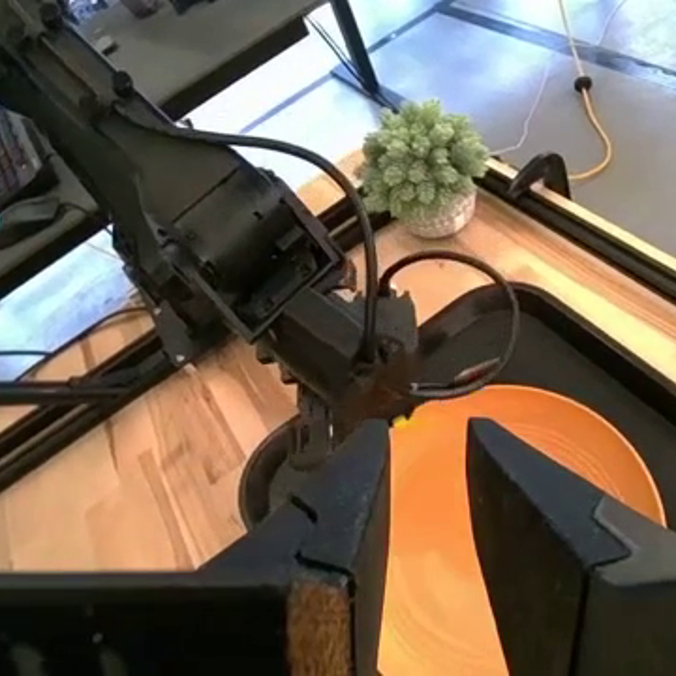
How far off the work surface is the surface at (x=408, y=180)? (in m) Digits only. 0.095
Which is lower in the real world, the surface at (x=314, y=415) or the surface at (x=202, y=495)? surface at (x=202, y=495)
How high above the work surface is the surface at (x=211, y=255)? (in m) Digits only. 0.293
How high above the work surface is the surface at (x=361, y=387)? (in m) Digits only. 0.193
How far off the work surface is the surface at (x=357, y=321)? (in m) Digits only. 0.221
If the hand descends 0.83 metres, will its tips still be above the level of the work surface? no
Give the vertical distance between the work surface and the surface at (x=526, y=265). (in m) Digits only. 0.000
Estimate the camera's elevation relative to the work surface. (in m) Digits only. 0.483
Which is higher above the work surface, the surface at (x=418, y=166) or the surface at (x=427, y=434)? surface at (x=418, y=166)
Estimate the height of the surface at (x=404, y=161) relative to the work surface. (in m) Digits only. 0.110
